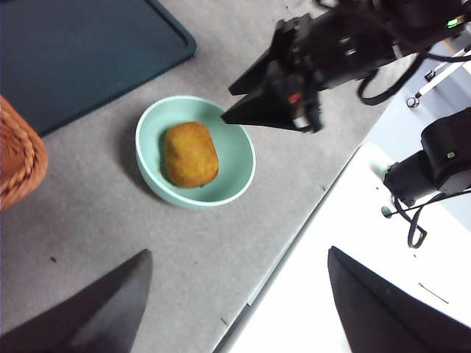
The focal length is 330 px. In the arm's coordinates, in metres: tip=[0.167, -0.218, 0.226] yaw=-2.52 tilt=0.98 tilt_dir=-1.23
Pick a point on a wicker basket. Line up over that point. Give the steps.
Wicker basket: at (23, 161)
Spot straight below the gripper: (148, 333)
Offset right in the picture ≈ -0.115 m
Offset up in the picture ≈ 0.099 m
Picture right, in the arm's axes = (cos(yaw), sin(yaw)) = (cos(-2.52), sin(-2.52)) = (-0.813, -0.582)
Picture up, in the arm's axes = (-sin(yaw), cos(yaw)) = (0.582, -0.813)
Move = offset right × picture right + offset up × picture up = -0.115 × (-0.813, -0.582) + 0.099 × (0.582, -0.813) = (0.151, -0.014) m
New position = tip + move = (0.167, -0.218) + (0.151, -0.014) = (0.318, -0.232) m
Length of the move = √(0.151² + (-0.014)²) = 0.152 m
Lined up to begin with (within 0.02 m)? 0.152 ≥ 0.02, so no
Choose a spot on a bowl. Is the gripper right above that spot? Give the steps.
Bowl: at (171, 112)
Spot straight below the gripper: (148, 333)
Offset right in the picture ≈ -0.015 m (measured parallel to the ground, though from here the point appears right of the landing spot)
Offset up in the picture ≈ 0.202 m
Picture right, in the arm's axes = (cos(yaw), sin(yaw)) = (cos(-2.52), sin(-2.52)) = (-0.813, -0.582)
Picture up, in the arm's axes = (-sin(yaw), cos(yaw)) = (0.582, -0.813)
Move = offset right × picture right + offset up × picture up = -0.015 × (-0.813, -0.582) + 0.202 × (0.582, -0.813) = (0.130, -0.155) m
New position = tip + move = (0.167, -0.218) + (0.130, -0.155) = (0.297, -0.373) m
Length of the move = √(0.130² + (-0.155)²) = 0.202 m
Lined up (within 0.02 m)? 0.202 ≥ 0.02, so no
